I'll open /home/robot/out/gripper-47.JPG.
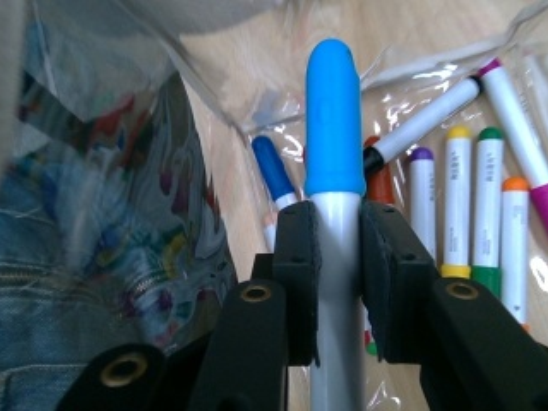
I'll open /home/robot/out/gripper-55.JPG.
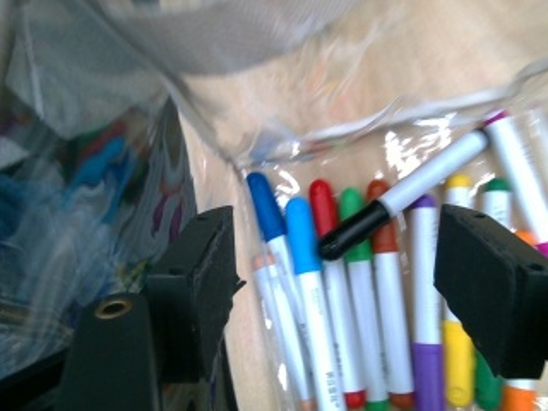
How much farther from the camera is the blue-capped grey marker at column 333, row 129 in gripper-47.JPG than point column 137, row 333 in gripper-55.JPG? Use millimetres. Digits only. 58
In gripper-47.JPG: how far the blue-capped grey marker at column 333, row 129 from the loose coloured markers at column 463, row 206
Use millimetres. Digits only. 144
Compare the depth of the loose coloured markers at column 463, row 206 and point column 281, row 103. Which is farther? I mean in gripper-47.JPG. point column 281, row 103
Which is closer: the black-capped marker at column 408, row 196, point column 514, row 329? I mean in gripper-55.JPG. point column 514, row 329
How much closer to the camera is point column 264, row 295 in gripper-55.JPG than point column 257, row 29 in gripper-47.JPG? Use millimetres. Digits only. 45
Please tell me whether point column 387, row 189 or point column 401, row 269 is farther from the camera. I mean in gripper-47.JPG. point column 387, row 189
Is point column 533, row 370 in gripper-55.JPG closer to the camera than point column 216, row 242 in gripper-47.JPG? yes
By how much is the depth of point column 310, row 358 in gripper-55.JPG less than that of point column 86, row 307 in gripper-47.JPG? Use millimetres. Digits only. 51
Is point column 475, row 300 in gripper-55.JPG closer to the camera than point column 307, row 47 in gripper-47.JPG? yes
